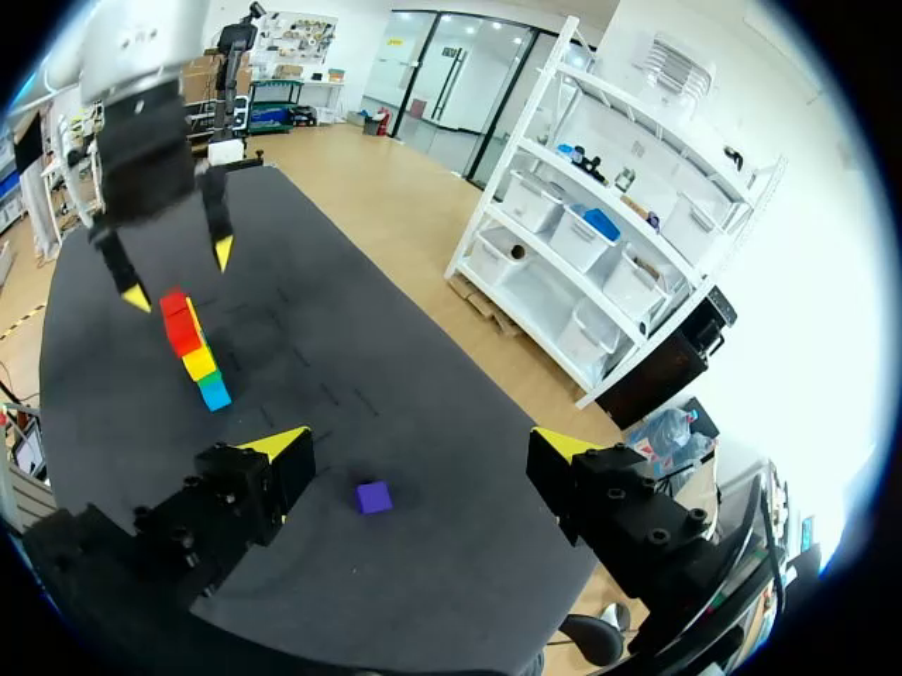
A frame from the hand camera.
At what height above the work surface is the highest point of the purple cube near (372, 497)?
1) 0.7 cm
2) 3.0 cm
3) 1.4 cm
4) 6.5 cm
2)

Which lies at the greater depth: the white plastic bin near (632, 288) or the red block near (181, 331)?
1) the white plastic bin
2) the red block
1)

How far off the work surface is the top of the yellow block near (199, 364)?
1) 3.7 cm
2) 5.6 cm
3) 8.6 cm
3)

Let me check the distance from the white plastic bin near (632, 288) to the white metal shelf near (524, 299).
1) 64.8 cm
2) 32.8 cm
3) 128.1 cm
1)

